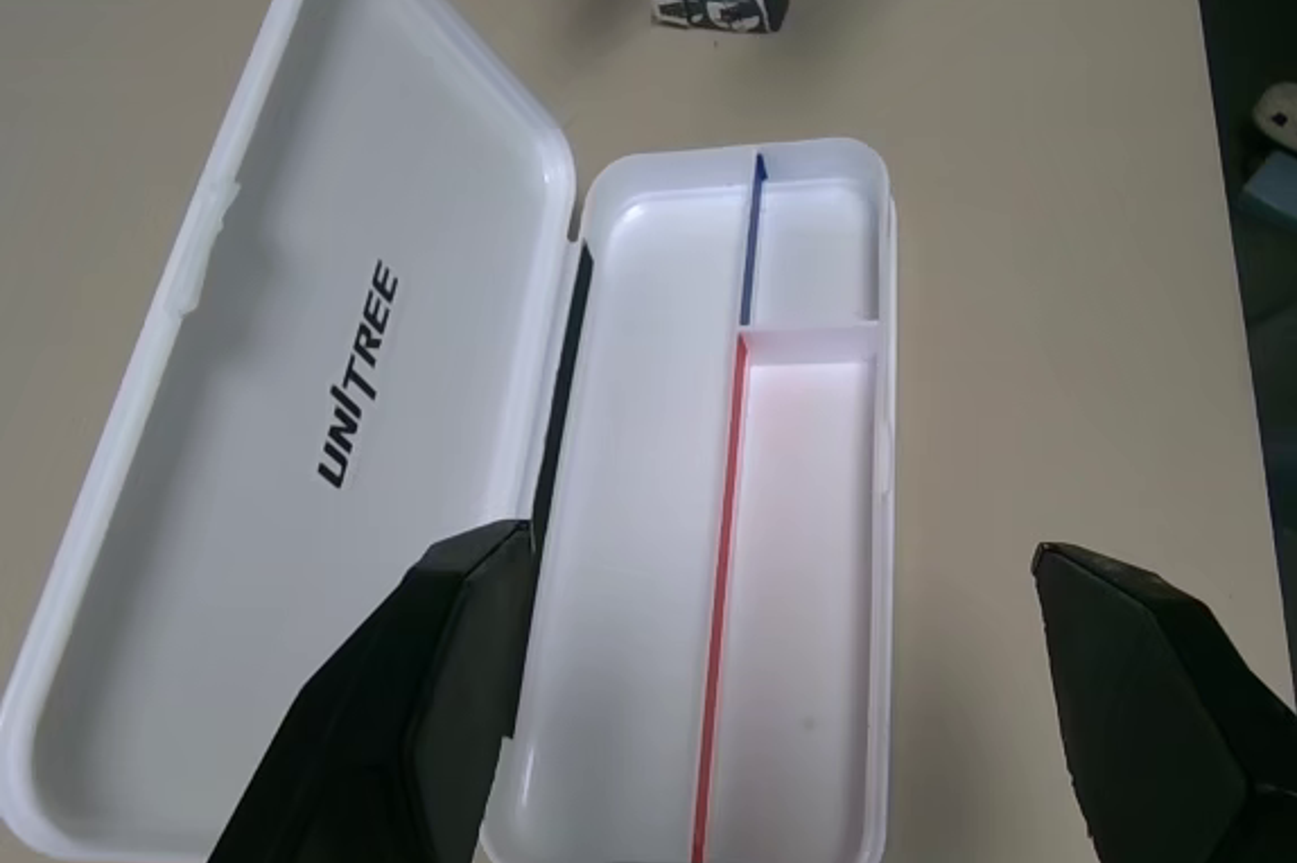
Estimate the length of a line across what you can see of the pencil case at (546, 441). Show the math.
Actual size ≈ 15.6 cm
Edge pixels: (113, 413), (891, 464)
Size in pixels = sqrt((891 - 113)^2 + (464 - 413)^2) = 780 px
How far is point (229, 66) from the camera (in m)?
0.338
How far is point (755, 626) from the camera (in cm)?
20.9
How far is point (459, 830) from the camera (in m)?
0.092
